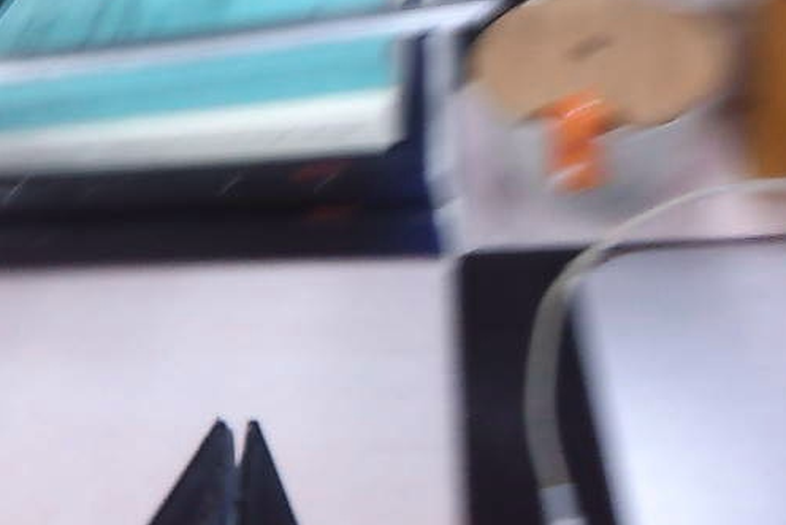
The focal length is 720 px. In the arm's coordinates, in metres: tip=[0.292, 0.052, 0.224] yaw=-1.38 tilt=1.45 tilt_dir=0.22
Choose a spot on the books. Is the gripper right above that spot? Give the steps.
Books: pixel (175, 72)
Spot straight below the gripper: below the picture
Error right in the picture ≈ -0.088 m
Error up in the picture ≈ 0.257 m
Picture right, in the arm's axes = (cos(yaw), sin(yaw)) = (cos(-1.38), sin(-1.38)) = (0.190, -0.982)
Picture up, in the arm's axes = (-sin(yaw), cos(yaw)) = (0.982, 0.190)
Move = error right × picture right + error up × picture up = -0.088 × (0.190, -0.982) + 0.257 × (0.982, 0.190) = (0.236, 0.135) m
New position = tip + move = (0.292, 0.052) + (0.236, 0.135) = (0.528, 0.187) m
Distance to move = √(0.236² + 0.135²) = 0.272 m
Lined up (within 0.02 m)? 0.272 ≥ 0.02, so no
